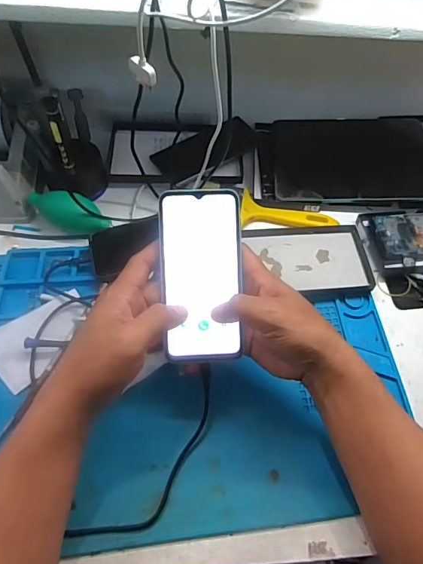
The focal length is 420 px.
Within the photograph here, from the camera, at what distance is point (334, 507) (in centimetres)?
40.5

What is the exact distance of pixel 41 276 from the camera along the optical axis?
533 millimetres

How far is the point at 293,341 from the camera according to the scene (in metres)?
0.360

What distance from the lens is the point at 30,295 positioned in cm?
52.6

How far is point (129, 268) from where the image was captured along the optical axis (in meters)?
0.392

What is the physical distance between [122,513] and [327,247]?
37.0 centimetres

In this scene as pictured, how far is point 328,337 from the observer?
14.25 inches

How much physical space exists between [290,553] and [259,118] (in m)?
0.586

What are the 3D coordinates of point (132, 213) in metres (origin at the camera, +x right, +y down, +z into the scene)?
(-0.104, -0.099, 0.587)

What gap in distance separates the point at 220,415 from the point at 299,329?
147 mm

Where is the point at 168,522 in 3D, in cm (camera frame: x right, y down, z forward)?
(-3.4, 20.9, 40.2)

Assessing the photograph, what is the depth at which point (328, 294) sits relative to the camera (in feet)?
1.701

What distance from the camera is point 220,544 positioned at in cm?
39.8

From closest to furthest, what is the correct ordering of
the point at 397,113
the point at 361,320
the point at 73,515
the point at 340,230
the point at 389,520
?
1. the point at 389,520
2. the point at 73,515
3. the point at 361,320
4. the point at 340,230
5. the point at 397,113

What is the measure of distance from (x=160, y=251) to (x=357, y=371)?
209 millimetres

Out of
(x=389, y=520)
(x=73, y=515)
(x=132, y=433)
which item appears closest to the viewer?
(x=389, y=520)

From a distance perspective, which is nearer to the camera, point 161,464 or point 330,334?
point 330,334

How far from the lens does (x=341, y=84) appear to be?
658 mm

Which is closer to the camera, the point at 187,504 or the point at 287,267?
the point at 187,504

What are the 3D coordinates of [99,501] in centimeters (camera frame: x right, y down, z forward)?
(-9.6, 19.3, 41.1)

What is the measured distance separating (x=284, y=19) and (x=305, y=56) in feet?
1.012

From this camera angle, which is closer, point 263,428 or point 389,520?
point 389,520

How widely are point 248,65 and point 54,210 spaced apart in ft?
1.206
